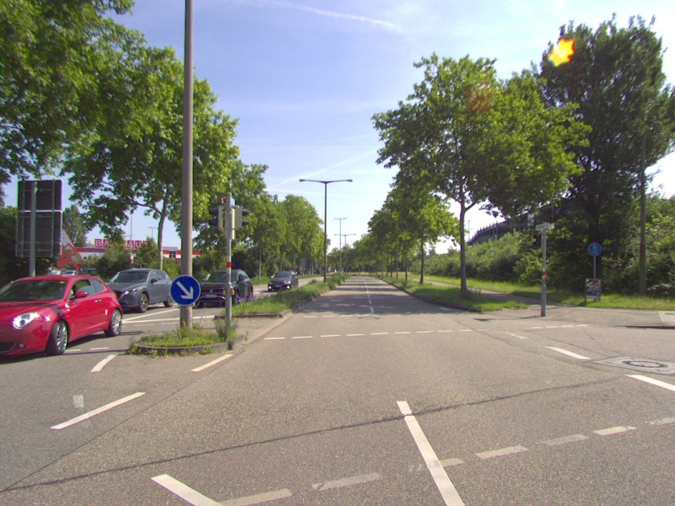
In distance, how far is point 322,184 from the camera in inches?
1856

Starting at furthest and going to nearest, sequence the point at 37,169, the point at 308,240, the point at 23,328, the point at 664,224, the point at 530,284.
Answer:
the point at 308,240, the point at 530,284, the point at 664,224, the point at 37,169, the point at 23,328

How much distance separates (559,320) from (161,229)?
22892 mm

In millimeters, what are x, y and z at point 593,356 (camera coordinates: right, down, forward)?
(4945, 1959, 9305)

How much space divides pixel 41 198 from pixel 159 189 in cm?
1342

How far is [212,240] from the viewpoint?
4133 cm

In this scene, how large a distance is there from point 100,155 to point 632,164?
3068 centimetres

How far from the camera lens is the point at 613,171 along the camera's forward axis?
3120cm

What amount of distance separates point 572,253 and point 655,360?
26070mm

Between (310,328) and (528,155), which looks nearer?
(310,328)

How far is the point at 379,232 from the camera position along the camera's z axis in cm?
6068

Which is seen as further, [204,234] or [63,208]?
[204,234]

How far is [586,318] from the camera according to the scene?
58.0ft

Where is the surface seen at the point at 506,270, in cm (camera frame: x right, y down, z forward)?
(1885, 189, 5402)

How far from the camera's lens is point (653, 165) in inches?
1127

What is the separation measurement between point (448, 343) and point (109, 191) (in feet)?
84.9

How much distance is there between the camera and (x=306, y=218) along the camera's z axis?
7400 cm

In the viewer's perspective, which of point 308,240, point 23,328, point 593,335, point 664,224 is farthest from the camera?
point 308,240

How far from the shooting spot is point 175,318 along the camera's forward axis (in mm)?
16069

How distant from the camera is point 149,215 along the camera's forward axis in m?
32.0

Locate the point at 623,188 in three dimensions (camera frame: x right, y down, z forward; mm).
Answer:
(16951, -3739, 28769)

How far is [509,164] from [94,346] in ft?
60.9

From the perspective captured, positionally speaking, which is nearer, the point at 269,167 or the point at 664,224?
the point at 664,224
